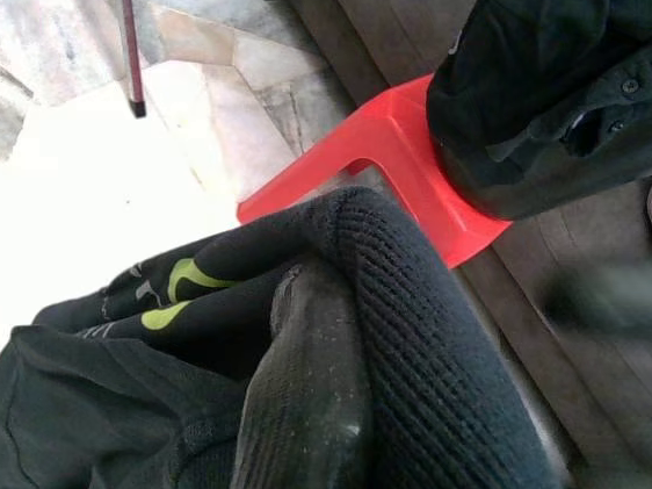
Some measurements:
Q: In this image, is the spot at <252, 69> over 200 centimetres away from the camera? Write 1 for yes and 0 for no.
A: 0
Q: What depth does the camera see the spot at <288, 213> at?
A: It's 9.7 centimetres away.
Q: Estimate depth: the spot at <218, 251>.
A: Estimated at 10.5 centimetres.
